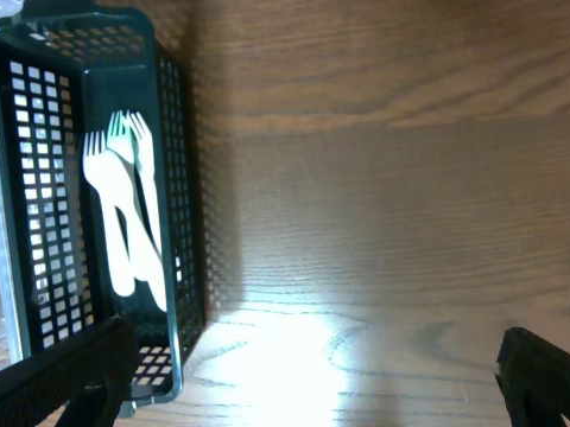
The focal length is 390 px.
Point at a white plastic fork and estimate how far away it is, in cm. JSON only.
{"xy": [124, 285], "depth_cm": 36.8}
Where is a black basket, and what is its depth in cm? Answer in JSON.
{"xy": [78, 63], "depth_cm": 33.9}
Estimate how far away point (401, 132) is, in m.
0.339
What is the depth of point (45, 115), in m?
0.319
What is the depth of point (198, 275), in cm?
36.3
